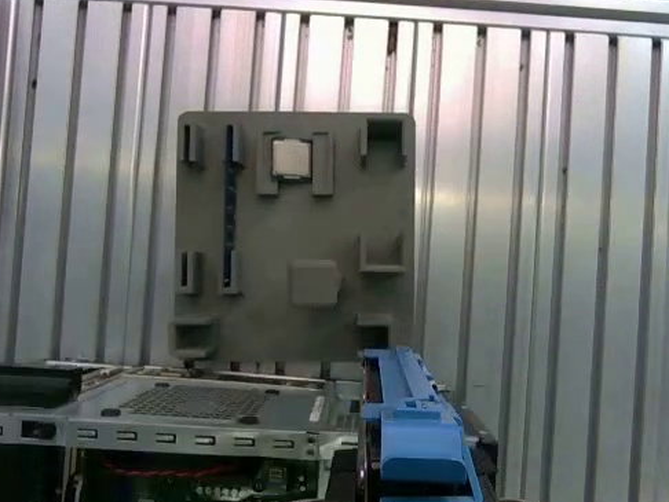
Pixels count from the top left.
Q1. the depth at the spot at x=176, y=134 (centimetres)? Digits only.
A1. 49.8

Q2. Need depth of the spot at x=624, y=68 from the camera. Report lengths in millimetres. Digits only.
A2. 477

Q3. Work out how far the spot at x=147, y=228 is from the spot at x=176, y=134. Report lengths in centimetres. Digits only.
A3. 8.8

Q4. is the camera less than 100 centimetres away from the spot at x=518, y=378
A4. yes

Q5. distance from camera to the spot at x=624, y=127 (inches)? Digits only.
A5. 18.7

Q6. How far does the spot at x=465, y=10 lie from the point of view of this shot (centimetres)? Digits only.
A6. 48.9

